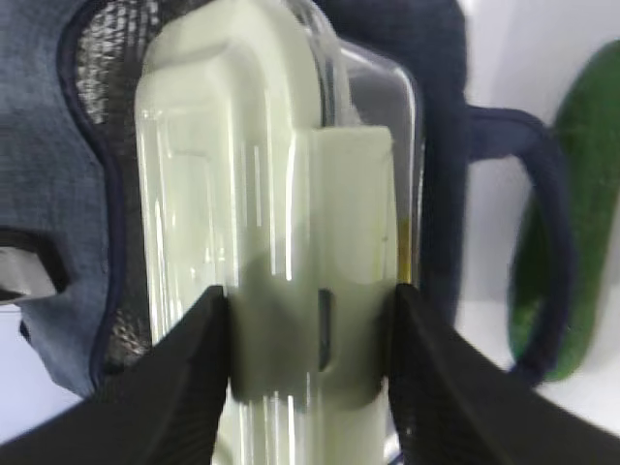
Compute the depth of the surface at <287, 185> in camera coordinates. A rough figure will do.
3 inches
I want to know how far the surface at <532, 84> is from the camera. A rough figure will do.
12 inches
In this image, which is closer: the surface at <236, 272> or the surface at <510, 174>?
the surface at <236, 272>
